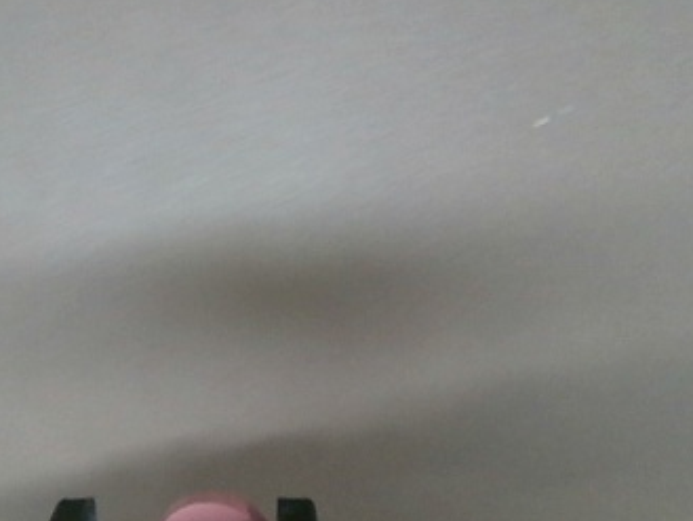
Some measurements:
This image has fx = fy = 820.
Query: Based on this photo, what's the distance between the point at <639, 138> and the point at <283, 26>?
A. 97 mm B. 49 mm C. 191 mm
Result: A
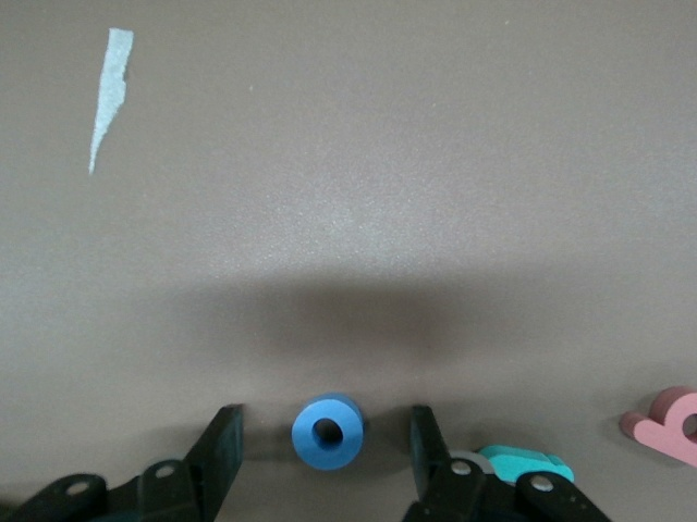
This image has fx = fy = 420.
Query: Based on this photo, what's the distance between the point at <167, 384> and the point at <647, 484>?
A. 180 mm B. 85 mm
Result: A
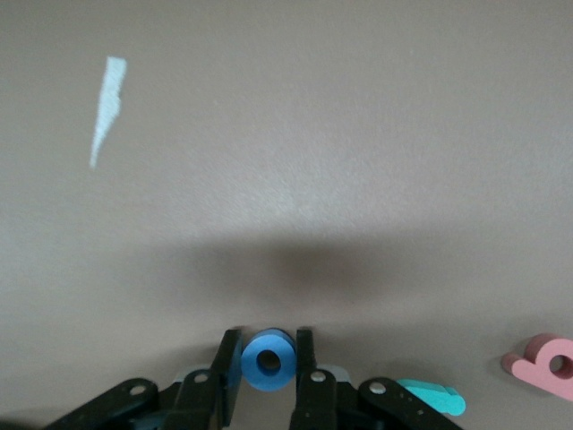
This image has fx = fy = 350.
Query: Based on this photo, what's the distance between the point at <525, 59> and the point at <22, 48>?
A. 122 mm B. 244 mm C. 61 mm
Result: B
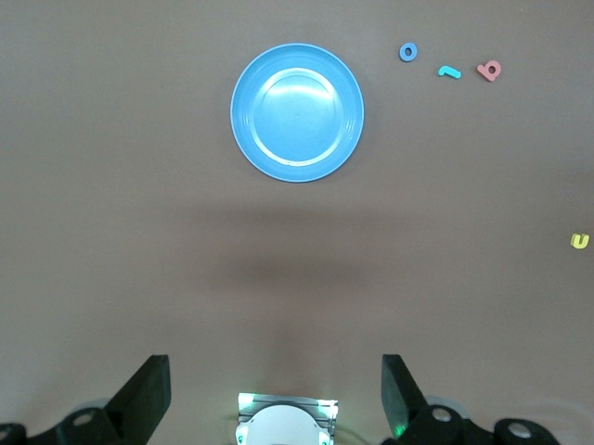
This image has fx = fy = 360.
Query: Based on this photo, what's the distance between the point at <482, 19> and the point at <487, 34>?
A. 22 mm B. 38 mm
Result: A
